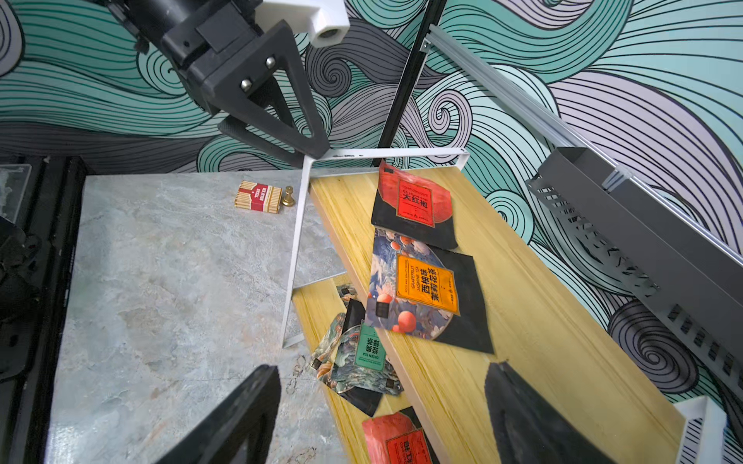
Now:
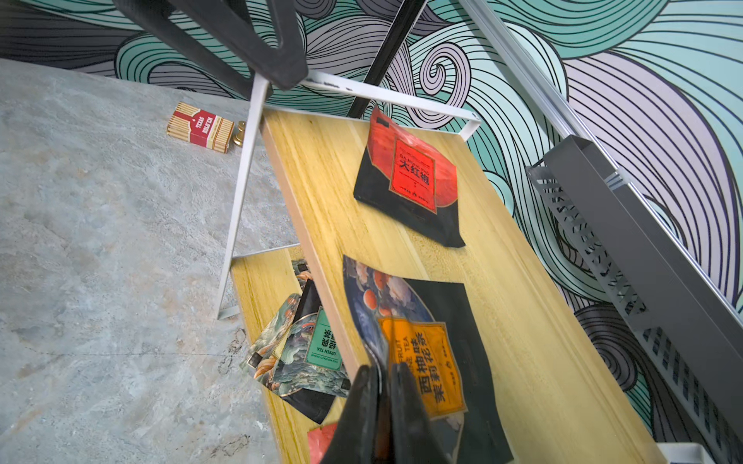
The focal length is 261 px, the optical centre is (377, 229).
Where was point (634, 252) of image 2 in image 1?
[634, 238]
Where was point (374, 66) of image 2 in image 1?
[388, 121]
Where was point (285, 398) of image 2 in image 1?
[341, 394]
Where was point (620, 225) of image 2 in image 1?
[616, 216]
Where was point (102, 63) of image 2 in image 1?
[188, 164]
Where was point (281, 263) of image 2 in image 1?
[329, 290]
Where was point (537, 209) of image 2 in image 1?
[554, 217]
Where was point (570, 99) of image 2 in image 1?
[563, 115]
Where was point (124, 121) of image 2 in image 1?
[205, 202]
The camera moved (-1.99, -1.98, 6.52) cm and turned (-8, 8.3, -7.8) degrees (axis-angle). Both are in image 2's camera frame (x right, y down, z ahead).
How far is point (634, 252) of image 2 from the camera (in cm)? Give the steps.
Same point in image 1: (634, 238)
Lens distortion: small
Without the rotation = (634, 238) rotated by (8, -8.3, 7.8) degrees = (567, 231)
Shift in x = 567 - 634 = -67 px
Pixels from centre = 567 - 377 = 190 px
Depth = (focal length * move right - pixels from centre * move ahead) / shift = (261 * (-1.99) - 190 * 6.52) / (-67) = (-519.39 - 1238.8) / (-67) = -1758.19 / (-67) = 26.2 cm
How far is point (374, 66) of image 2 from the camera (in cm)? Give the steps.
Same point in image 1: (388, 121)
Lens distortion: small, but non-square pixels can throw off triangulation
Depth ~ 70.3 cm
